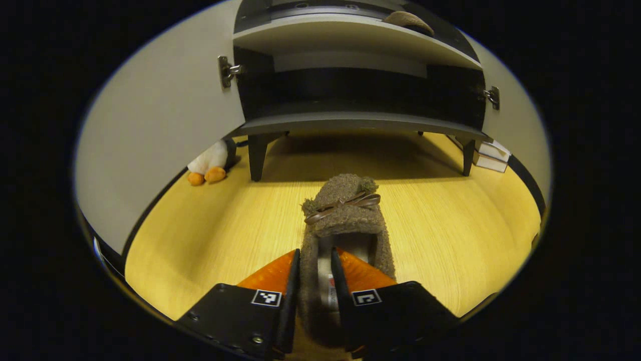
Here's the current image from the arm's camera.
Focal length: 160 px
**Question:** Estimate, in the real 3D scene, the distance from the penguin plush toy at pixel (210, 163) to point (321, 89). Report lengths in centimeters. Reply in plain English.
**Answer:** Point (321, 89) lies at a distance from the penguin plush toy at pixel (210, 163) of about 35.9 centimeters.

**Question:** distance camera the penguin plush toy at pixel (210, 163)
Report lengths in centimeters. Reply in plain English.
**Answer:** The depth of the penguin plush toy at pixel (210, 163) is 30.2 centimeters.

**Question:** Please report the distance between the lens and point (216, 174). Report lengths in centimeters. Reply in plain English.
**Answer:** The range from the camera to point (216, 174) is 30.6 centimeters.

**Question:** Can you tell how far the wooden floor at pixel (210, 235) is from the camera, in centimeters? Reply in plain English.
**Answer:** The depth of the wooden floor at pixel (210, 235) is 20.3 centimeters.

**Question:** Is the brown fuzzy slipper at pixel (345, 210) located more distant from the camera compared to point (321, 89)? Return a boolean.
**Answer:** False

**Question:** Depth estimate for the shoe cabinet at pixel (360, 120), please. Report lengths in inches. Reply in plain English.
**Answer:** The depth of the shoe cabinet at pixel (360, 120) is 7.7 inches.

